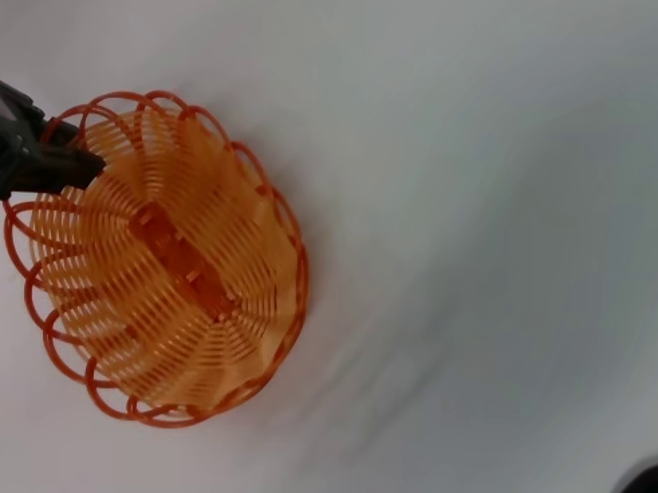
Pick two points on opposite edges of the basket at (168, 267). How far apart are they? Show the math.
Actual size ≈ 11.7 cm
Edges: (30, 317), (281, 196)
Size in the image = √((281 − 30)² + (317 − 196)²) = 279 px
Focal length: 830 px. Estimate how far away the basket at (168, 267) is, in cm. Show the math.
Distance from the camera = focal length × actual size / size in the image = 830 × 11.7 / 279 = 34.8 cm
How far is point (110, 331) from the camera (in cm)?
30.8
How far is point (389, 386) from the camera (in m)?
0.331
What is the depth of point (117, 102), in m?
0.367
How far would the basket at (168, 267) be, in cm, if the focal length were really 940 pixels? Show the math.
Distance from the camera = focal length × actual size / size in the image = 940 × 11.7 / 279 = 39.4 cm
